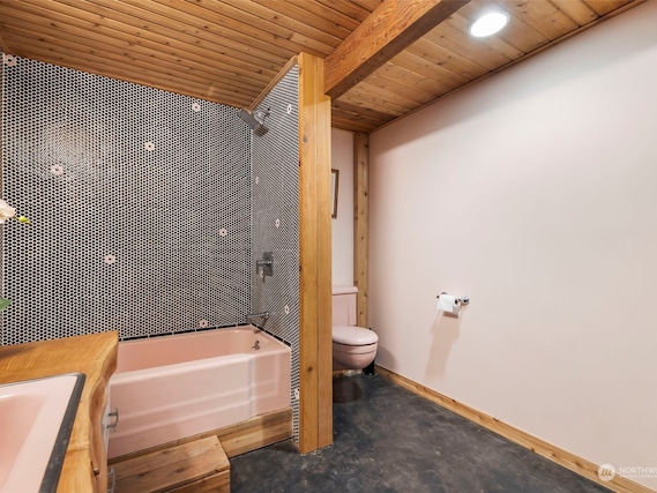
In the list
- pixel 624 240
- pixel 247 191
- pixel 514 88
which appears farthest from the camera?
pixel 247 191

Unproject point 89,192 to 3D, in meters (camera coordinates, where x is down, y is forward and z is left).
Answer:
(-0.36, 1.97, 1.57)

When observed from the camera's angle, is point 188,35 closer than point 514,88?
Yes

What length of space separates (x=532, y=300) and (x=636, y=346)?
467 millimetres

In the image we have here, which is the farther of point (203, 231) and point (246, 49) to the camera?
point (203, 231)

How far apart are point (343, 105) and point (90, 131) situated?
1856mm

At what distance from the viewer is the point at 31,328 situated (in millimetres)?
1814

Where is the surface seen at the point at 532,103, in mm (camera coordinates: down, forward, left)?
(-854, 1920, -1212)

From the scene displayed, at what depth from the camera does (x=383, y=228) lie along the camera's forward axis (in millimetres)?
2974

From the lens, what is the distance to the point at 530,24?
5.55 ft

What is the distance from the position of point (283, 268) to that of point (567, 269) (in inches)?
64.4

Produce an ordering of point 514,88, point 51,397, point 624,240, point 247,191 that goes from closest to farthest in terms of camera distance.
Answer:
point 51,397 < point 624,240 < point 514,88 < point 247,191

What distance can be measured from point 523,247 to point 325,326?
1.30 metres

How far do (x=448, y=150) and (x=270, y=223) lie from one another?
4.74 ft

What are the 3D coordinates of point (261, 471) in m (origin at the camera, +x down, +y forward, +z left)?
(1.19, 1.63, 0.36)

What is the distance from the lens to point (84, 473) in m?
0.48

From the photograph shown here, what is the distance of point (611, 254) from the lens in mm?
1629

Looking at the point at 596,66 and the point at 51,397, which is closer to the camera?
the point at 51,397

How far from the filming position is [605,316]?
1641mm

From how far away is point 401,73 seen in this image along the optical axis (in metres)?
2.15

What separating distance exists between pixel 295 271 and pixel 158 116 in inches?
60.2

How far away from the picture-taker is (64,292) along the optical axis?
1900 millimetres

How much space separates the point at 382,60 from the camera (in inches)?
62.7
